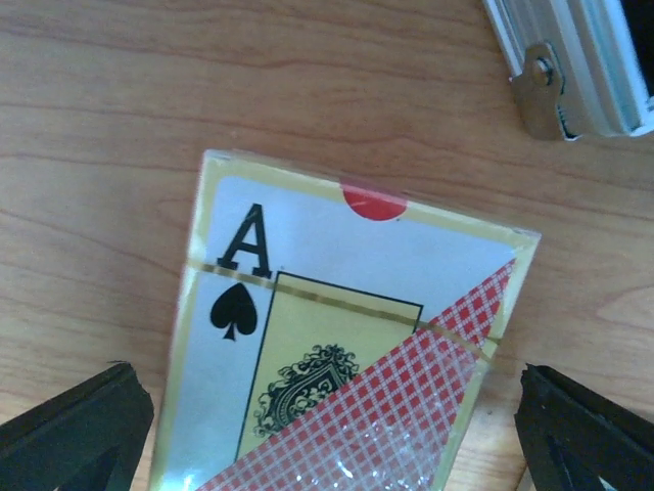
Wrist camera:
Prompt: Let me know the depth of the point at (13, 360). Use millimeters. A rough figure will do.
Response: 104 millimeters.

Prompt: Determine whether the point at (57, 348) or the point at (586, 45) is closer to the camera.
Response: The point at (586, 45).

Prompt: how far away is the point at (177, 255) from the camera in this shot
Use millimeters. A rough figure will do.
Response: 97 millimeters.

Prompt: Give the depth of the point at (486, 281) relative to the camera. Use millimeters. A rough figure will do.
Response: 77 millimeters.

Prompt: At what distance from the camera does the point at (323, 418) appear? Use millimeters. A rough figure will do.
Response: 82 millimeters.

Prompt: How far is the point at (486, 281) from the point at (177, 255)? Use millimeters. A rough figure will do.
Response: 70 millimeters.

